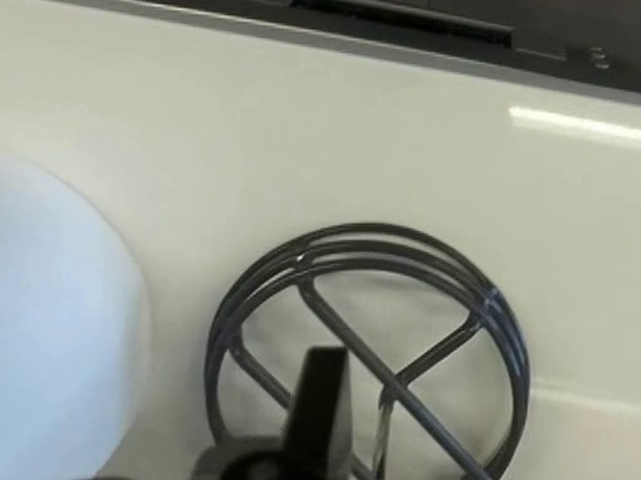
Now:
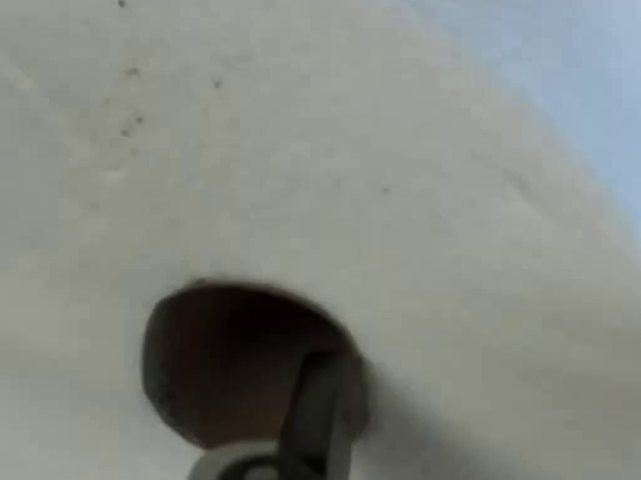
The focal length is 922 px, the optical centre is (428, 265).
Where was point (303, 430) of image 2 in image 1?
on the gripper
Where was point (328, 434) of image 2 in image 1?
on the gripper
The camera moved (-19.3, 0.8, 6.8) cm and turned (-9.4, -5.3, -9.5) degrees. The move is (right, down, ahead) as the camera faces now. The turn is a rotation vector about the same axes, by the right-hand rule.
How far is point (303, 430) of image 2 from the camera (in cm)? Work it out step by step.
In image 1: it moves with the camera, so can't triangulate
Estimated depth ≈ 12.9 cm
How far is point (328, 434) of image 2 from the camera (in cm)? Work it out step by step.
In image 1: it moves with the camera, so can't triangulate
Estimated depth ≈ 12.8 cm
